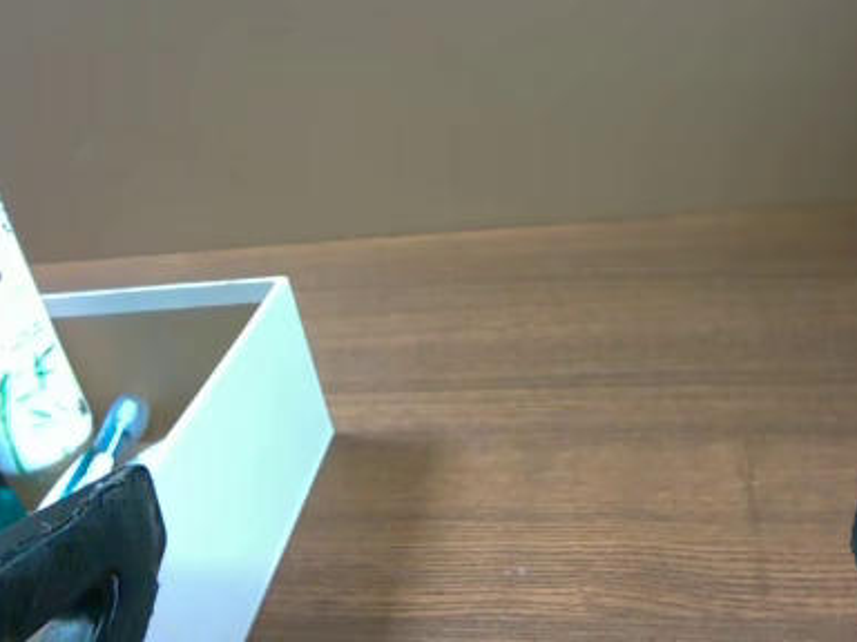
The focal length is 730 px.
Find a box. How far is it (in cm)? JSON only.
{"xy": [193, 344], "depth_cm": 38.6}
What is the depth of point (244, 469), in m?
0.304
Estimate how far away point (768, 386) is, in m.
0.401
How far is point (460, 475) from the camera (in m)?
0.367
